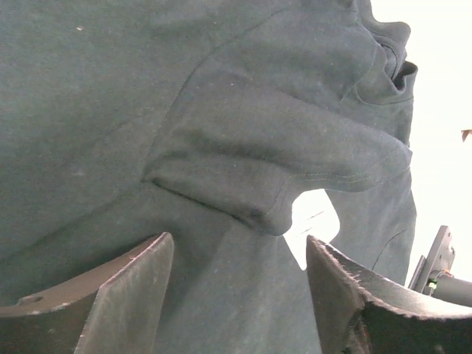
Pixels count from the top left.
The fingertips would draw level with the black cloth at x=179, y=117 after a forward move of 5 cm.
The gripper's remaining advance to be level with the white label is 6 cm.
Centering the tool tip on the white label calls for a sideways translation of 5 cm to the right.
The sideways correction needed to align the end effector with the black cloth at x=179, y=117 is 3 cm to the left.
